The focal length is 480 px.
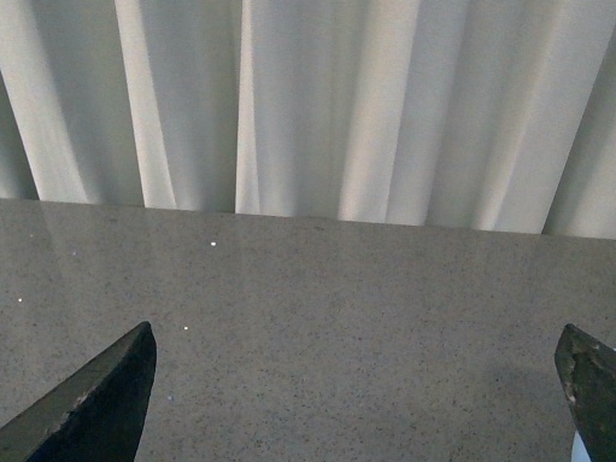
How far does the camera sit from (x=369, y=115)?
58.7cm

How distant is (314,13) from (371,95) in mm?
113

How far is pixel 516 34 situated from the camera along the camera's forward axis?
1.793ft

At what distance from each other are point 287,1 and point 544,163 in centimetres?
36.7

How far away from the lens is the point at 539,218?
0.656 m

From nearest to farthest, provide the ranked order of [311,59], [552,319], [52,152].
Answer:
[552,319]
[311,59]
[52,152]

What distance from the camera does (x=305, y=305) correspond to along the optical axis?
52.1 centimetres

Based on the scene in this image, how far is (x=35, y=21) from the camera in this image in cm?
55.4

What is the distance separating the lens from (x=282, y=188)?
66.2cm

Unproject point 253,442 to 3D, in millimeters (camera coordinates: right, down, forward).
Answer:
(-43, 167, 376)

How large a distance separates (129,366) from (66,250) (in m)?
0.580

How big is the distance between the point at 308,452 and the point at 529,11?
505 mm

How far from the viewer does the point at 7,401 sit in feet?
1.317

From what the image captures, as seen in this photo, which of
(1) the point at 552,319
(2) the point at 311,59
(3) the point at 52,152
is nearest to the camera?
(1) the point at 552,319

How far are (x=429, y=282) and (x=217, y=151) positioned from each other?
0.337 m

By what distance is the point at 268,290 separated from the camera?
54.4cm

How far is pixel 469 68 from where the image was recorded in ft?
1.854

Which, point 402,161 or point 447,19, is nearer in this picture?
point 447,19

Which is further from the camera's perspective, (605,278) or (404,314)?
(605,278)

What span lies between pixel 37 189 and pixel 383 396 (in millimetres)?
578

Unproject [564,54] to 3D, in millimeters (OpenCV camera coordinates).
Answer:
(279, -191, 523)

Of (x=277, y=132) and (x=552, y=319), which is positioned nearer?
(x=552, y=319)

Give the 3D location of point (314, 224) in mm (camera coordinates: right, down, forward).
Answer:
(8, -8, 674)
